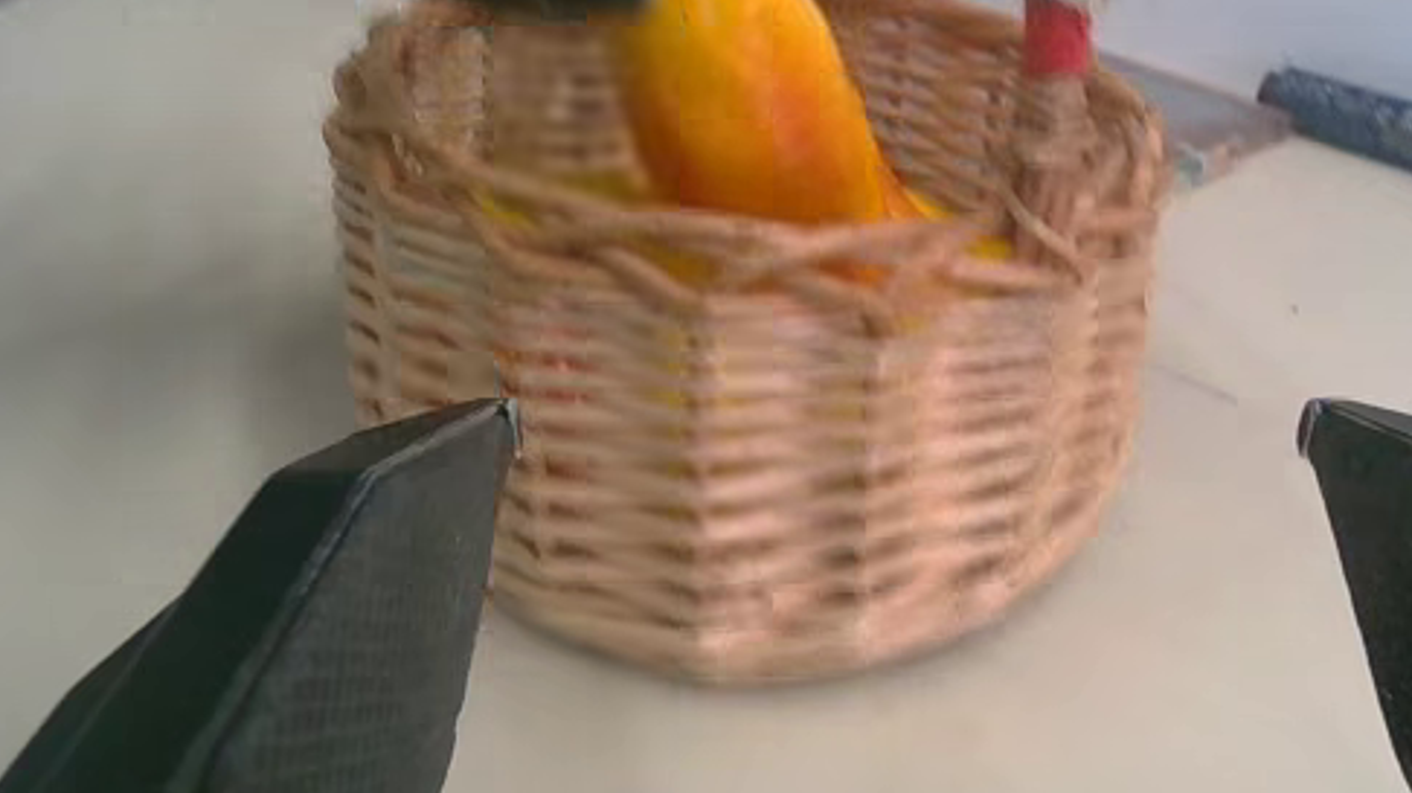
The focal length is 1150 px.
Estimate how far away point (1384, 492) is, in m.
0.089
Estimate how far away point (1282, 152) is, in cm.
63.0
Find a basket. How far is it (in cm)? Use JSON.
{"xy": [823, 445], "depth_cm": 21.0}
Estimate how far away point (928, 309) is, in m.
0.202
